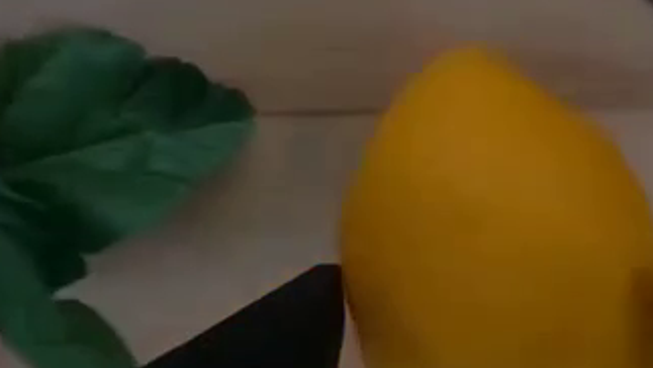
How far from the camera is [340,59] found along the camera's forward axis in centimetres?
13.0

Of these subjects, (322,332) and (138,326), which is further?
(138,326)

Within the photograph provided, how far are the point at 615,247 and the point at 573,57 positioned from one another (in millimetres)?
50

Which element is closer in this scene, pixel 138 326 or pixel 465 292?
pixel 465 292

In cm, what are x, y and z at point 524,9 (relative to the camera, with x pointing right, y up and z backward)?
(3.9, 3.5, -12.5)

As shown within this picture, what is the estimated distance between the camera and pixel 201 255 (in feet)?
0.480

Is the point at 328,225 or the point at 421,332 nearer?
the point at 421,332

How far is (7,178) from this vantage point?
0.123 m

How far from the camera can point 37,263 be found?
0.404 feet

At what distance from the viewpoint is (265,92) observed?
0.133 meters

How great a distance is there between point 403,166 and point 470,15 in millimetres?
42

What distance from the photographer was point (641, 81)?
12.9cm

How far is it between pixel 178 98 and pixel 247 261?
3.9 cm

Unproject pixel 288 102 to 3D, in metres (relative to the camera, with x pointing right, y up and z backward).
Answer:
(-0.007, 0.016, -0.134)

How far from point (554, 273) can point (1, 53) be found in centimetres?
10.5

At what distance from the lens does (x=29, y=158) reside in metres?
0.125

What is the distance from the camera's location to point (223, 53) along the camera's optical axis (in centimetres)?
13.1

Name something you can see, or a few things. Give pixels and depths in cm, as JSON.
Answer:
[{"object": "lemon", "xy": [504, 294], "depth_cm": 9.6}]
